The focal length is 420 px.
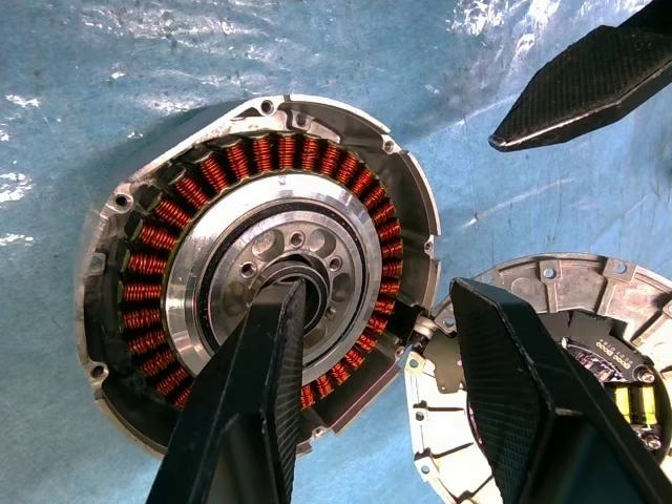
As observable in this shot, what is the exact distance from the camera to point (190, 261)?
0.297 feet

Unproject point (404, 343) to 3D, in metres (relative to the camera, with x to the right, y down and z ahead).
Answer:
(0.022, 0.028, 0.130)

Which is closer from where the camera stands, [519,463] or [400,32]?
[519,463]

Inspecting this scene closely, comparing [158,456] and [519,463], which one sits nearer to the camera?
[519,463]

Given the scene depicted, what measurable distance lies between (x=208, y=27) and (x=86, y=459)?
121mm

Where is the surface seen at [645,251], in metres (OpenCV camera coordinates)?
(0.232, -0.002, 0.306)

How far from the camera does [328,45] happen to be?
0.122m

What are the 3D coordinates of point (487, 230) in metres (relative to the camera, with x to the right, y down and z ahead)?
(0.071, -0.011, 0.189)

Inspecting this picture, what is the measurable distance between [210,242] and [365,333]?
0.193 feet

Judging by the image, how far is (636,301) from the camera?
112mm

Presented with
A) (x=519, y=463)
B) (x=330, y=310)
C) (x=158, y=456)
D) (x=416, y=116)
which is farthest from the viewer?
(x=416, y=116)

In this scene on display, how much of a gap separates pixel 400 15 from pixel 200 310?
0.111 m

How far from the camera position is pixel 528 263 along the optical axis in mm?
120

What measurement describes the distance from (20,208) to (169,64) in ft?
0.157

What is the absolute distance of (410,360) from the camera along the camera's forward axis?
13.0cm

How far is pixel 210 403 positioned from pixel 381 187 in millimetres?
75

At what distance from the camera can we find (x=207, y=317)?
0.314 feet

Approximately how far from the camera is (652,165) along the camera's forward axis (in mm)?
269

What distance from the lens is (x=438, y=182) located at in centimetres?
16.3

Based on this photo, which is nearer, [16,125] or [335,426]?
[16,125]

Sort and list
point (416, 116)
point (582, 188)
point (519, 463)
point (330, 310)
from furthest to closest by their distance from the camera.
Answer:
point (582, 188), point (416, 116), point (330, 310), point (519, 463)

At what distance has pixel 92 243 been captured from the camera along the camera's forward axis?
7.2 cm

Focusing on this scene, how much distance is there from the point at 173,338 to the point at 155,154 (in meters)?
0.041
